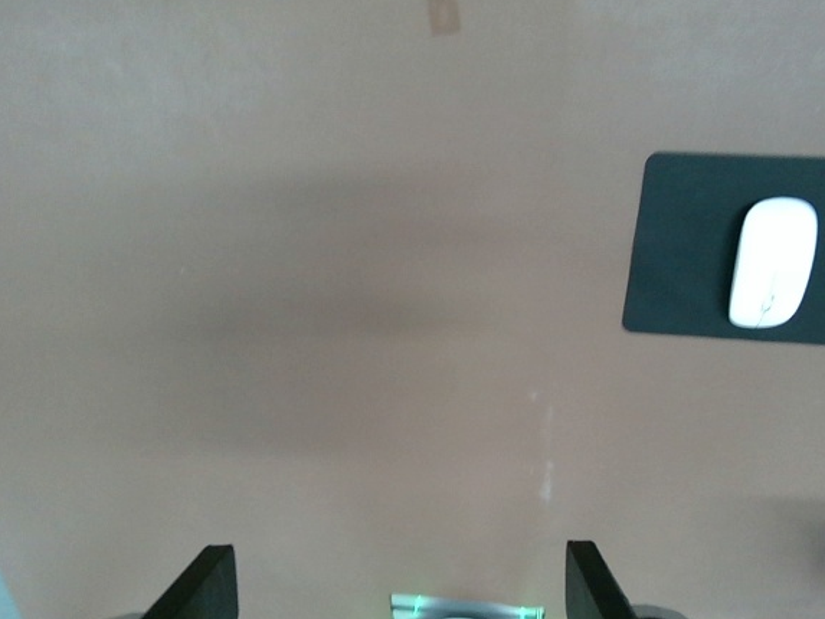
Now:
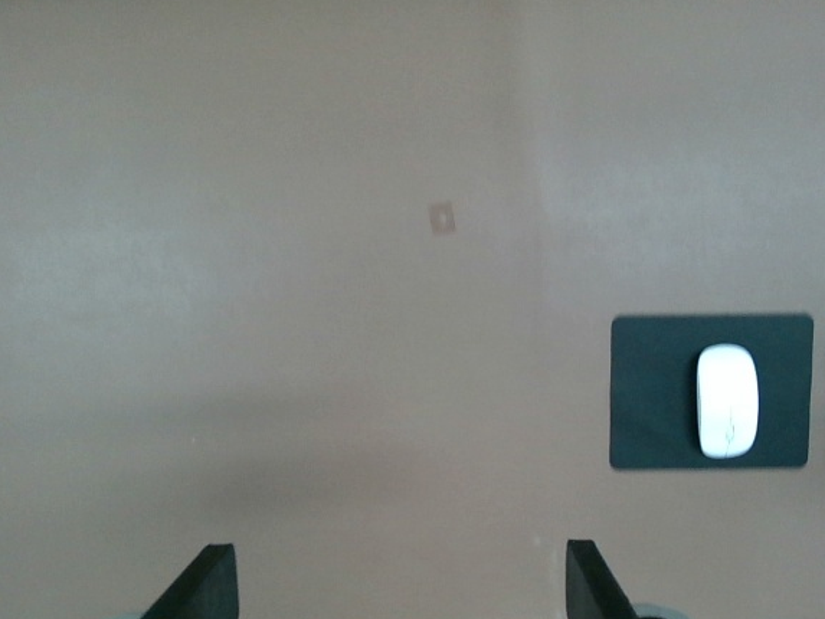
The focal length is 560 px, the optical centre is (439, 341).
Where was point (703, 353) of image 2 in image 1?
[755, 207]
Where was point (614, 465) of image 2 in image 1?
[626, 326]
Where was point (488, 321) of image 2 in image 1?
[496, 153]
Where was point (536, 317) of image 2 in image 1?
[553, 150]
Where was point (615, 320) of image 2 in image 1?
[651, 157]
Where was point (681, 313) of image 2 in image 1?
[737, 153]
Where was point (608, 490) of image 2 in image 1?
[617, 351]
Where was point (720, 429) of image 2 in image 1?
[756, 297]
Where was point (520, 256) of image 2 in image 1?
[540, 70]
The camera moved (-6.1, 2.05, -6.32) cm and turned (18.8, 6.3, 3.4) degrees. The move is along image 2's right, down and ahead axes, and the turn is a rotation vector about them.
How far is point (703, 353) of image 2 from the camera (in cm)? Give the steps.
Match in image 1: (755, 207)
Lens distortion: small
With the camera's turn undone = (755, 207) rotated by (-18.8, -6.3, -3.4) degrees = (668, 380)
Parallax in x = 668 − 703 = -35 px
Pixels from centre = 668 − 439 = 229 px
Depth = (focal length × move right − pixels from centre × move ahead) / parallax = (560 × (-6.1) − 229 × (-6.32)) / (-35) = (-3416 − (-1447.28)) / (-35) = -1968.72 / (-35) = 56.2 cm
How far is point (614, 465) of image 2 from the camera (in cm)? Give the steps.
Match in image 1: (626, 326)
Lens distortion: small
With the camera's turn undone = (626, 326) rotated by (-18.8, -6.3, -3.4) degrees = (570, 503)
Parallax in x = 570 − 614 = -44 px
Pixels from centre = 570 − 439 = 131 px
Depth = (focal length × move right − pixels from centre × move ahead) / parallax = (560 × (-6.1) − 131 × (-6.32)) / (-44) = (-3416 − (-827.92)) / (-44) = -2588.08 / (-44) = 58.8 cm
